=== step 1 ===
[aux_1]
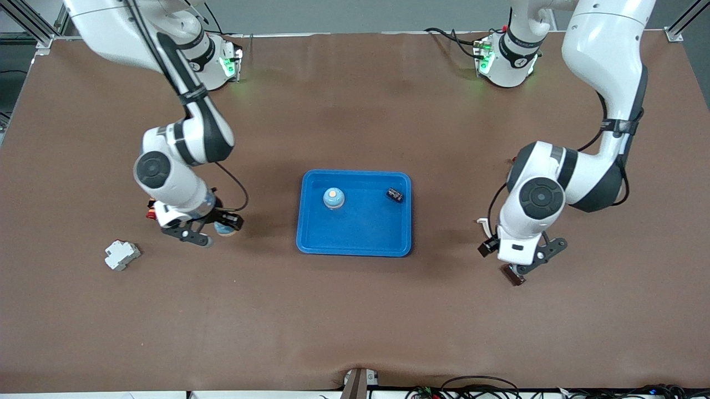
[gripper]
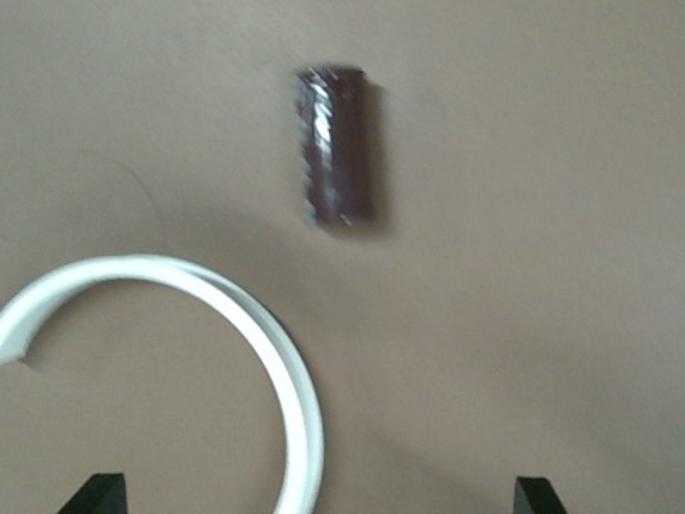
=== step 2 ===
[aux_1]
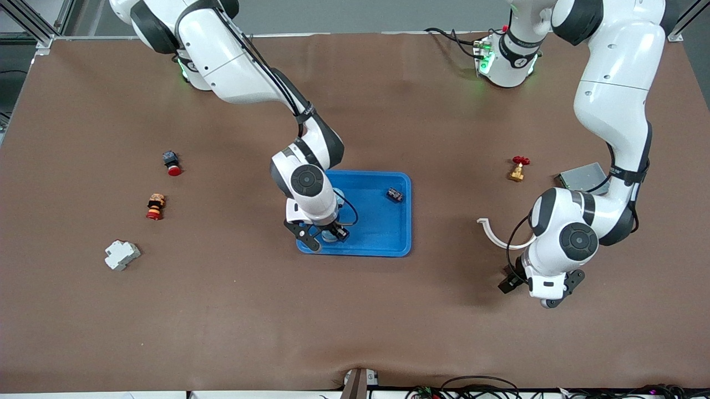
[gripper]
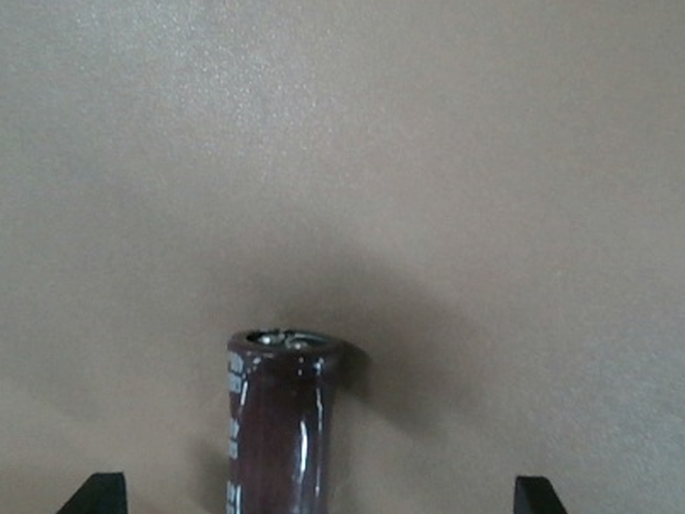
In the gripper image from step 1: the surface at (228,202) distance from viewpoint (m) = 0.294
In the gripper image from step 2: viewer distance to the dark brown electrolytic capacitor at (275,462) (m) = 0.162
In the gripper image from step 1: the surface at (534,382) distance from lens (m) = 0.270
